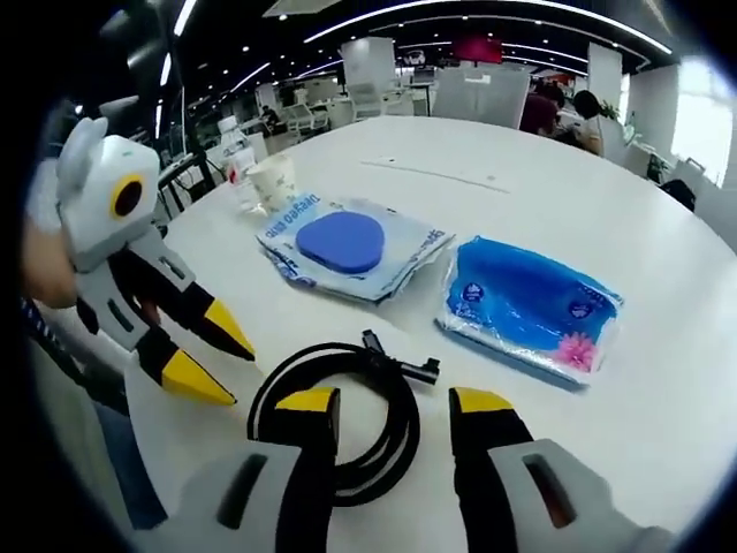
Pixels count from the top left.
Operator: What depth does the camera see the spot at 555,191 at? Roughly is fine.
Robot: Close to 33 centimetres.
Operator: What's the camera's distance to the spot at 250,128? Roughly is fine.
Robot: It's 384 centimetres away.
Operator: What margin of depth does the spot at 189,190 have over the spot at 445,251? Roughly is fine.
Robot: My estimate is 102 centimetres.
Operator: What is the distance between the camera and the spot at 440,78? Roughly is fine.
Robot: Looks like 85 centimetres.
